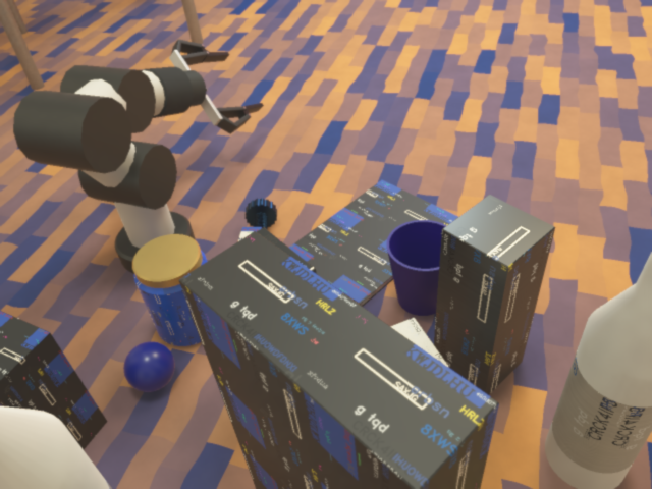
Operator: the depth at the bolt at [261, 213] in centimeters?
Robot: 84.3 centimeters
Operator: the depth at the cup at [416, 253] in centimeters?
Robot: 73.3 centimeters
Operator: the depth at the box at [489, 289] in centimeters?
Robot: 52.0 centimeters
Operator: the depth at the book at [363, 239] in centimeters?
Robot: 81.5 centimeters
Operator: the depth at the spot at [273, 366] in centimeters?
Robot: 31.5 centimeters
